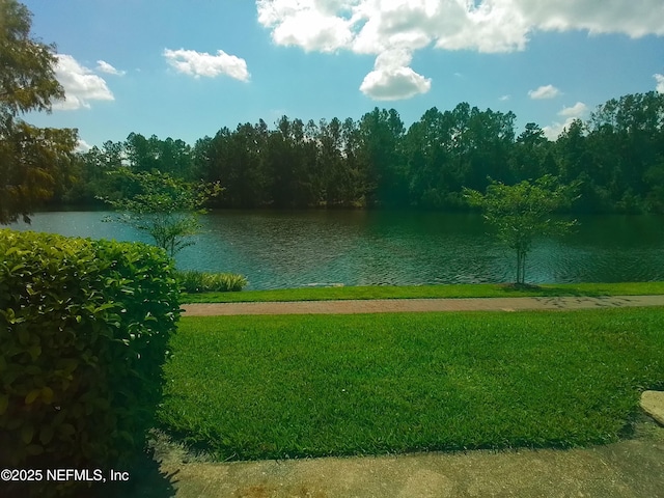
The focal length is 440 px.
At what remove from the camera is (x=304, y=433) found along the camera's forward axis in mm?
3377

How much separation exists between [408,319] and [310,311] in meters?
3.13

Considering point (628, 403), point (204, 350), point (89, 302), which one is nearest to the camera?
point (89, 302)

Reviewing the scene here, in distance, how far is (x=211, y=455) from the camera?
10.4 feet

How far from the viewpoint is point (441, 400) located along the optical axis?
13.0ft

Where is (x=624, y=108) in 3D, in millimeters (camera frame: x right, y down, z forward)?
(45786, -22039, 69688)

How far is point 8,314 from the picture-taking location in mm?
2088

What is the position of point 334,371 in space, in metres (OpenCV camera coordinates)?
(0.03, 1.28, 4.63)

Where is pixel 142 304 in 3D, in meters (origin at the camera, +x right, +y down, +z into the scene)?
(-1.22, 0.36, 2.86)

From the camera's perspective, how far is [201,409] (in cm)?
381

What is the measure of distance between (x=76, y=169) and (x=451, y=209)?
5580 cm

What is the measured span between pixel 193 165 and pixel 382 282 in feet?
220

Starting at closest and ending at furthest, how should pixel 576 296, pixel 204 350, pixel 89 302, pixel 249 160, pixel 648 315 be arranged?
pixel 89 302 → pixel 204 350 → pixel 648 315 → pixel 576 296 → pixel 249 160

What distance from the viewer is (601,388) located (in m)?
4.26

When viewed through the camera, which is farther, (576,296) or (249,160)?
(249,160)

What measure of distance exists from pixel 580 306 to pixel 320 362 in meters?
8.64

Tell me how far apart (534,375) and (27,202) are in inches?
1000

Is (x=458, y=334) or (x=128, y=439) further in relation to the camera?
(x=458, y=334)

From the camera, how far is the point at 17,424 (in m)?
2.16

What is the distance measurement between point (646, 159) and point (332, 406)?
268 feet

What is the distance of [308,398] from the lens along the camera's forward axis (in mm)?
3975

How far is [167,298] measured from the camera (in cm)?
319

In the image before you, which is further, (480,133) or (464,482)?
(480,133)
